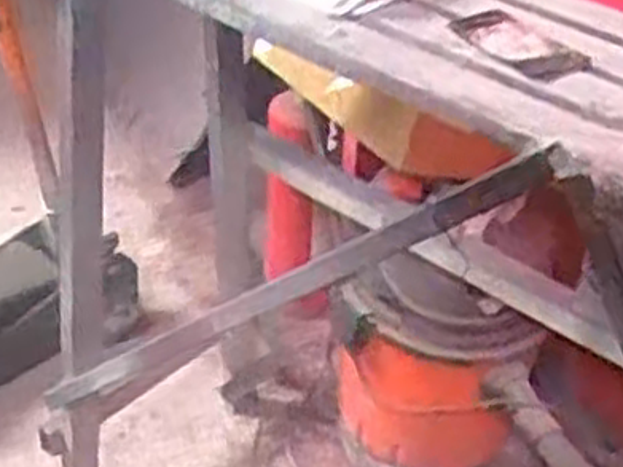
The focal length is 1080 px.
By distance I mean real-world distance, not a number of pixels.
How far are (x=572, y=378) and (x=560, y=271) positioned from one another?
0.814ft

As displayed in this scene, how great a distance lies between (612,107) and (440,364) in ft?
2.281

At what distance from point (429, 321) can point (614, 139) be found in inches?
27.58

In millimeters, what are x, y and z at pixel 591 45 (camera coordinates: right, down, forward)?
(254, -170, 968)

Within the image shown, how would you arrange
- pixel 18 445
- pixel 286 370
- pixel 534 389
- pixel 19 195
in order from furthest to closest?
pixel 19 195
pixel 286 370
pixel 18 445
pixel 534 389

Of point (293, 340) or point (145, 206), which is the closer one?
point (293, 340)

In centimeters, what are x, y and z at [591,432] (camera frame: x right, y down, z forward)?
(39.9, 28.2, 155.5)

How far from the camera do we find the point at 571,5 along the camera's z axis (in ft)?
3.417

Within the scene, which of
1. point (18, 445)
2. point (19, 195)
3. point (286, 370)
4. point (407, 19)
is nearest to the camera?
point (407, 19)

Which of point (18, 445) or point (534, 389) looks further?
point (18, 445)

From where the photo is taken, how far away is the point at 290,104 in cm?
189.4

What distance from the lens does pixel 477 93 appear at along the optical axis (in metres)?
0.883

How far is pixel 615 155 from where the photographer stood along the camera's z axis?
83.5cm

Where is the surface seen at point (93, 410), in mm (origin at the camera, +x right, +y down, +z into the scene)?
(-307, 248, 1551)

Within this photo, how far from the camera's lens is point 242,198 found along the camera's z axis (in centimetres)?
172.7

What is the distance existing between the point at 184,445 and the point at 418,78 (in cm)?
100.8

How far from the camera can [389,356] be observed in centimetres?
150.4

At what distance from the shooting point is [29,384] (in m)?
1.786

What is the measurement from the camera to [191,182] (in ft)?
7.576

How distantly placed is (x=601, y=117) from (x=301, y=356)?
43.27 inches

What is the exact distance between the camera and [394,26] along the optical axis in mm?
986

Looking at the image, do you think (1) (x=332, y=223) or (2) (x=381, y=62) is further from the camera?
(1) (x=332, y=223)

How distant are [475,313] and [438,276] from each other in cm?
7.3
